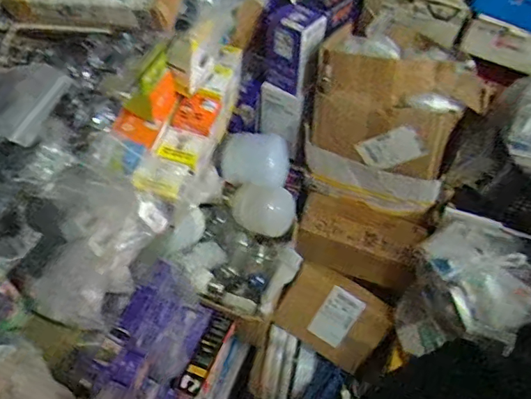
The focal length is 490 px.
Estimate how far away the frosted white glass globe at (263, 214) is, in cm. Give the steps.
Edge pixels: (231, 209), (296, 209)
Real size ~ 13.2 cm
Size in pixels = 296 - 231 = 65 px
Distance = focal length * real size / size in pixels = 490 * 13.2 / 65 = 99.5 cm
